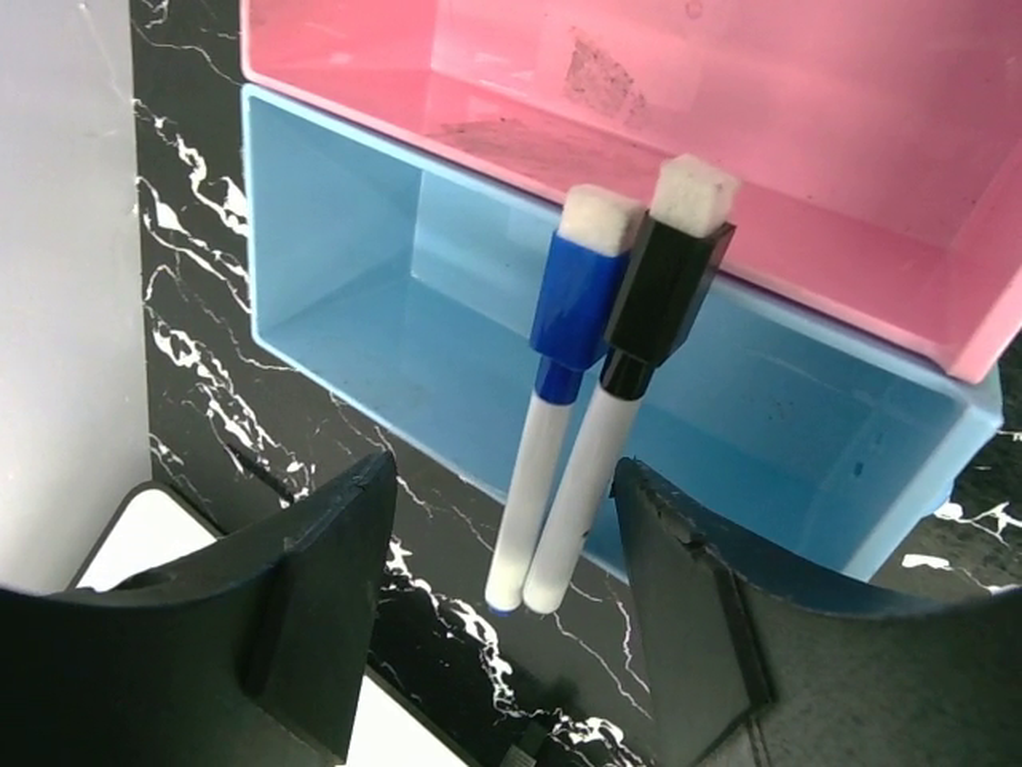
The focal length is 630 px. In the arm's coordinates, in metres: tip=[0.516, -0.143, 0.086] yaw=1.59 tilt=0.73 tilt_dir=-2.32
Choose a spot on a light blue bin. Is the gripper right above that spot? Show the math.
Light blue bin: at (368, 304)
Going straight down, the gripper lands at: (622, 383)
Error right in the picture ≈ -0.082 m
Error up in the picture ≈ 0.021 m
Picture right, in the arm's axes = (cos(yaw), sin(yaw)) = (cos(1.59), sin(1.59)) = (-0.019, 1.000)
Picture up, in the arm's axes = (-sin(yaw), cos(yaw)) = (-1.000, -0.019)
Move = error right · picture right + error up · picture up = -0.082 · (-0.019, 1.000) + 0.021 · (-1.000, -0.019) = (-0.019, -0.082) m
Target = tip + move = (0.516, -0.143) + (-0.019, -0.082) = (0.497, -0.225) m
Length of the move = √((-0.019)² + (-0.082)²) = 0.084 m
Lined up (within 0.02 m)? 0.084 ≥ 0.02, so no
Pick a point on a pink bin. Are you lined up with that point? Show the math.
Pink bin: at (479, 80)
Going straight down, the gripper lands at: (622, 383)
Error right in the picture ≈ -0.053 m
Error up in the picture ≈ 0.091 m
Picture right, in the arm's axes = (cos(yaw), sin(yaw)) = (cos(1.59), sin(1.59)) = (-0.019, 1.000)
Picture up, in the arm's axes = (-sin(yaw), cos(yaw)) = (-1.000, -0.019)
Move = error right · picture right + error up · picture up = -0.053 · (-0.019, 1.000) + 0.091 · (-1.000, -0.019) = (-0.090, -0.055) m
Target = tip + move = (0.516, -0.143) + (-0.090, -0.055) = (0.426, -0.198) m
Length of the move = √((-0.090)² + (-0.055)²) = 0.105 m
Lined up (within 0.02 m)? 0.105 ≥ 0.02, so no
